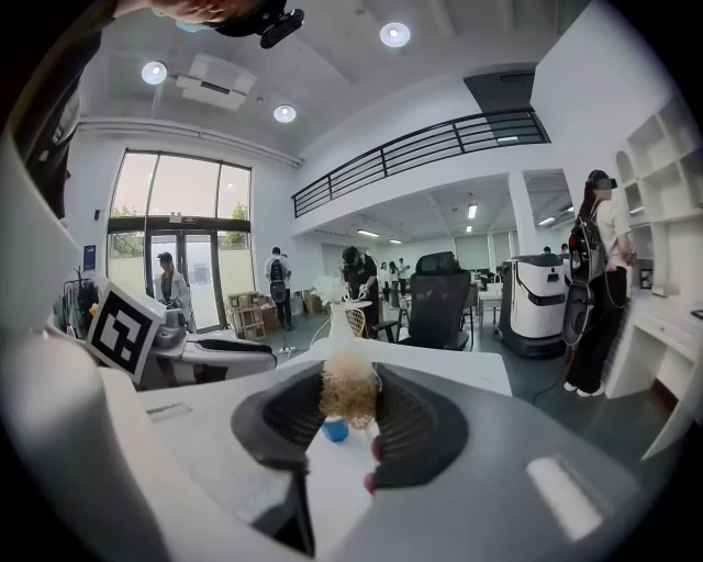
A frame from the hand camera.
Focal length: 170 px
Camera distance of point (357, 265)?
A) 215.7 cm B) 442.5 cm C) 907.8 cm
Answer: A
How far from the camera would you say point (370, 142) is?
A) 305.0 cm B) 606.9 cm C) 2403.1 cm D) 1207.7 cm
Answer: A
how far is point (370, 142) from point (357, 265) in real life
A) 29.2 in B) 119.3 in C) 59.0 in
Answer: B
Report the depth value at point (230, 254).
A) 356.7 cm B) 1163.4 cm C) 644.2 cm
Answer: A
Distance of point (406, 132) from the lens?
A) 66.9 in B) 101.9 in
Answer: B
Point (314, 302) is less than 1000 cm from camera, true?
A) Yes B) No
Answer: A
